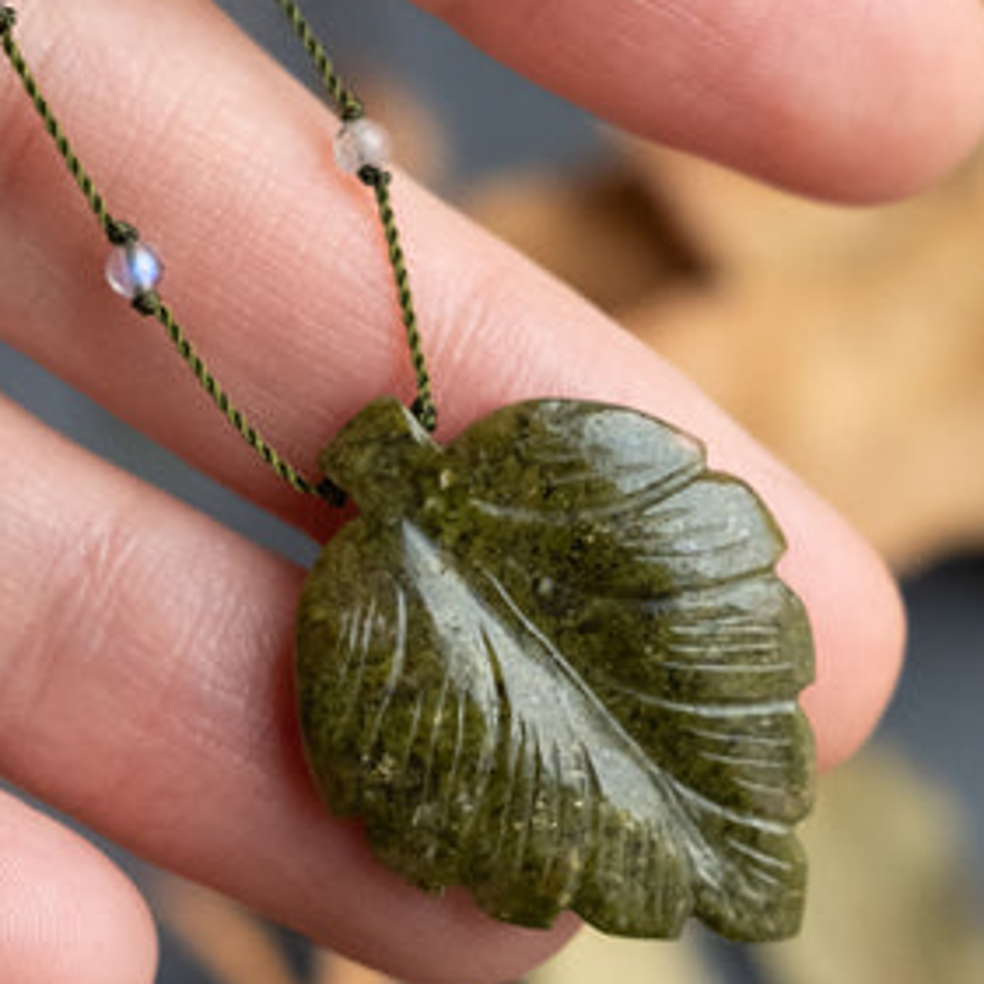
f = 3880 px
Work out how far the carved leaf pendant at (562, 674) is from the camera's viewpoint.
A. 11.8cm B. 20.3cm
B.
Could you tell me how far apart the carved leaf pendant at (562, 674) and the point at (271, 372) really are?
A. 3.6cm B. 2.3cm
B.
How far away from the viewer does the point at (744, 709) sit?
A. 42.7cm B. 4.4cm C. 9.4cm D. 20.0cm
D.
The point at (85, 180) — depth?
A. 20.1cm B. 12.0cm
A.
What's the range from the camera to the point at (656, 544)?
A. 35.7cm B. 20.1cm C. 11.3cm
B.
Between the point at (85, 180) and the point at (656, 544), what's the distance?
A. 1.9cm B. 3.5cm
B.
